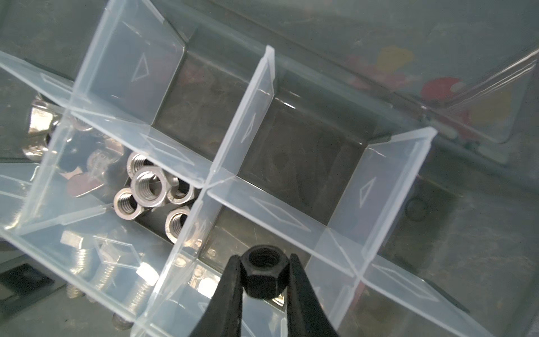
Prompt: How far would the fingers have to move in a straight line to touch the black hex nut at 261,277 (centimeters)? Answer in a sentence.
Response: The Euclidean distance from the gripper fingertips to the black hex nut at 261,277 is 1.6 cm.

